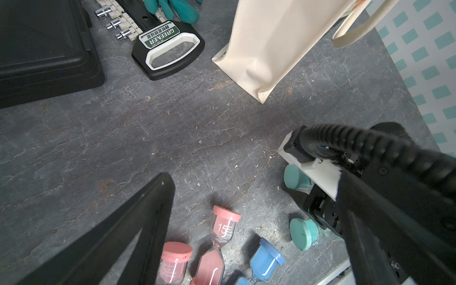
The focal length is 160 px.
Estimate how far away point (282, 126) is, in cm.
34.4
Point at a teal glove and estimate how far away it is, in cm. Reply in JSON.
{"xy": [189, 15], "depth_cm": 31.2}
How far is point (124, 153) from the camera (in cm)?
25.9
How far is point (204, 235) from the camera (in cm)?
25.2
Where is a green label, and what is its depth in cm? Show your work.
Position in the image: (167, 31)
Endpoints: (143, 43), (175, 25)
Apparent span = √((175 − 143)² + (43 − 25)²) = 37 px
Actual span ≈ 6.9 cm
Depth = focal length × actual span / apparent span = 160 × 6.9 / 37 = 29.8 cm
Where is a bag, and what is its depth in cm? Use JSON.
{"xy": [277, 29], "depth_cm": 21.5}
